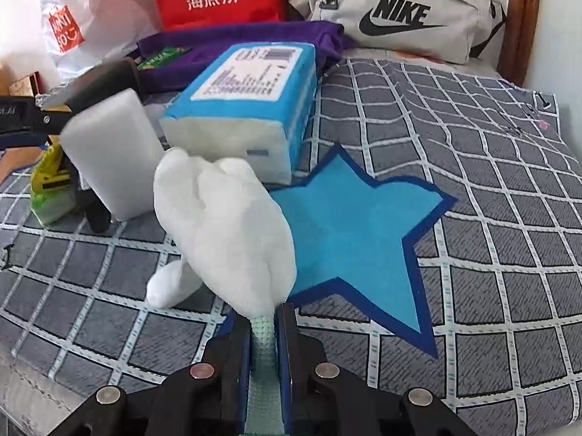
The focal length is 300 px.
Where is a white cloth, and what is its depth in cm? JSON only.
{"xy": [226, 225], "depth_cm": 11.6}
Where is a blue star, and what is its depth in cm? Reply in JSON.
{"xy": [357, 227], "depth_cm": 17.5}
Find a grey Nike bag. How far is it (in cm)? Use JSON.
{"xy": [447, 17], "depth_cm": 31.9}
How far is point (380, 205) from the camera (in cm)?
18.2
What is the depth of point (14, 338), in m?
0.147
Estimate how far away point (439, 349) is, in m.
0.127
